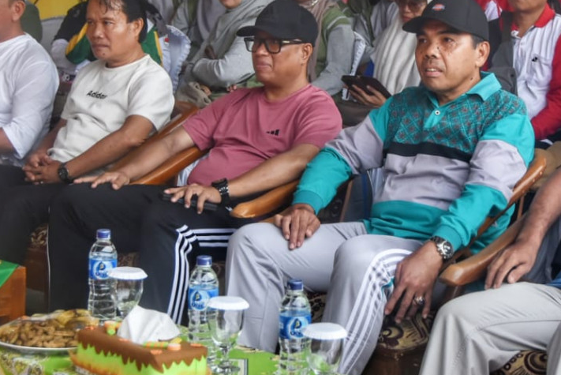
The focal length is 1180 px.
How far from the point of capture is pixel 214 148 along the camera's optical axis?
14.0 feet

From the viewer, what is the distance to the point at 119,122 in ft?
15.2

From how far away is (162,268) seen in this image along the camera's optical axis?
3767mm

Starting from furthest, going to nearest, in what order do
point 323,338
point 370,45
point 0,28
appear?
point 370,45 → point 0,28 → point 323,338

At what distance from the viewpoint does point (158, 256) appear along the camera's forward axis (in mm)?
3783

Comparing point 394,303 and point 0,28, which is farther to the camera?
point 0,28

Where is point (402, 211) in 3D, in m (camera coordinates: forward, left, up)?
(3.57, -0.37, -0.07)

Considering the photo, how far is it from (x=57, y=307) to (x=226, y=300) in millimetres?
1612

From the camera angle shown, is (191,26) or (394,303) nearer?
(394,303)

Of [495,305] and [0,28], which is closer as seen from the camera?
[495,305]

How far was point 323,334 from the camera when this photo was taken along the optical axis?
2475mm

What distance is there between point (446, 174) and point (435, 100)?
0.25 metres

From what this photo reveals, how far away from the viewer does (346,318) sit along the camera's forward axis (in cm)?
323

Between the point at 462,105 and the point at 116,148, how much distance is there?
148 cm

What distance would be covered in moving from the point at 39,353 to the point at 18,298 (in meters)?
0.86

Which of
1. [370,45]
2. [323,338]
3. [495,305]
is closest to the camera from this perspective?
[323,338]

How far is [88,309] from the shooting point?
10.4ft

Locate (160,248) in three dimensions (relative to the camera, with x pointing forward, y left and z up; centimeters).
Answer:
(378, 38, -19)

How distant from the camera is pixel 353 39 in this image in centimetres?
546

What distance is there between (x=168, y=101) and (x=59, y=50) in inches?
63.2

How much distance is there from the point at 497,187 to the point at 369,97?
1.42m

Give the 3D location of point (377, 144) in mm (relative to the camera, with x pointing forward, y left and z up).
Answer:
(3773, -310, 139)

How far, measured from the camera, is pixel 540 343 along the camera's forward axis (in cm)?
303
